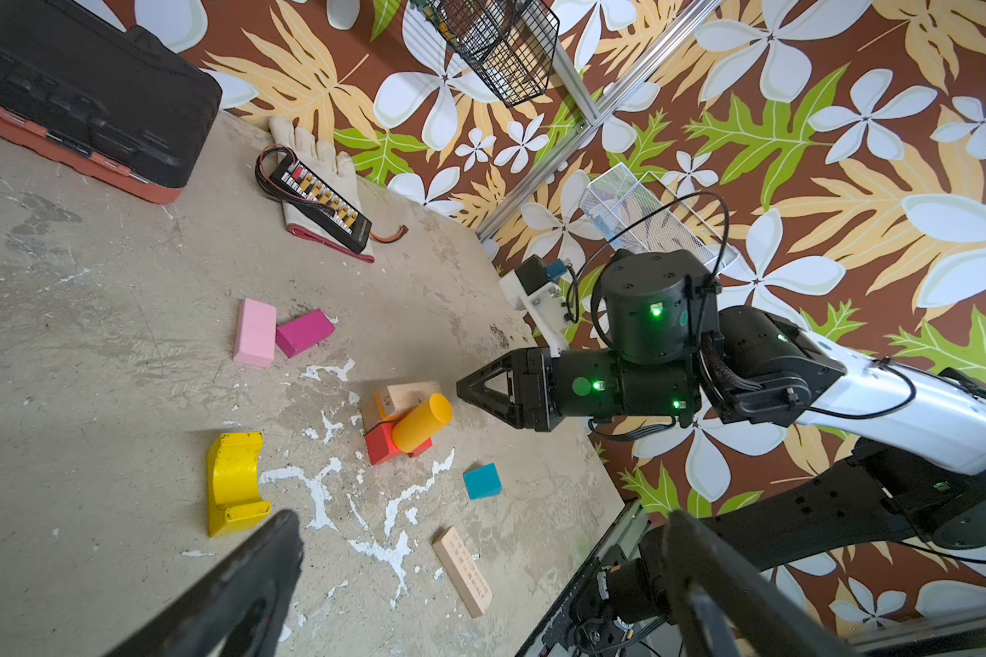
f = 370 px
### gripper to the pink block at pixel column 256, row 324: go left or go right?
Left for the pink block at pixel column 256, row 324.

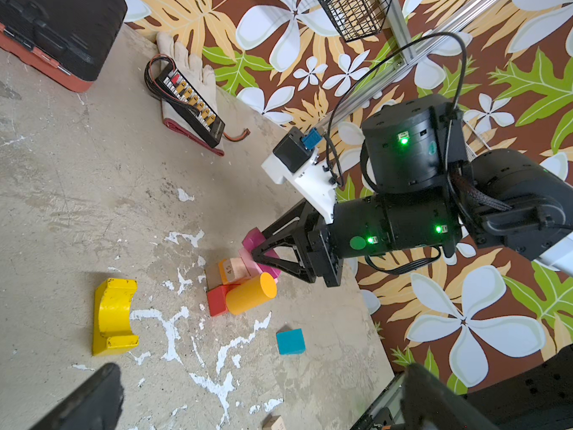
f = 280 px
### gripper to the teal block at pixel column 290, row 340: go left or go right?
Right for the teal block at pixel column 290, row 340.

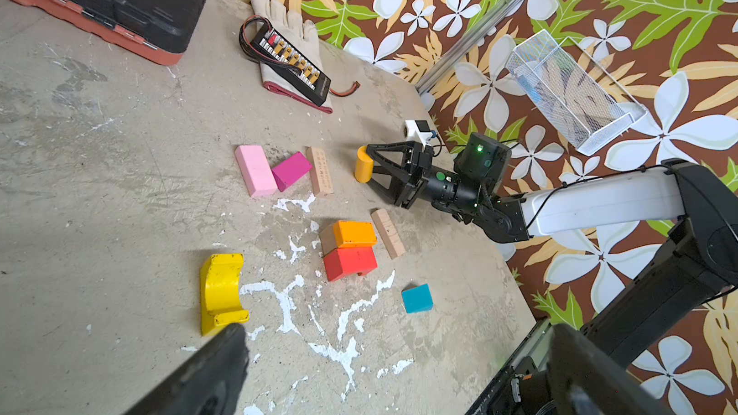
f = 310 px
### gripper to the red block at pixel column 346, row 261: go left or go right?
Left for the red block at pixel column 346, row 261.

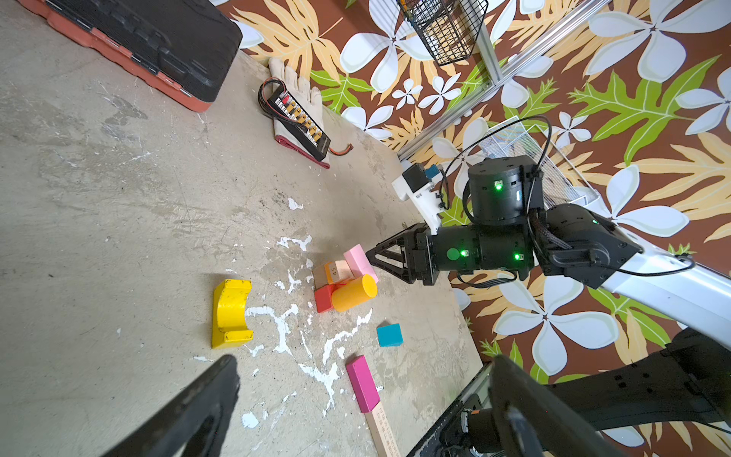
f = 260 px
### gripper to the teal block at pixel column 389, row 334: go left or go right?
Right for the teal block at pixel column 389, row 334.

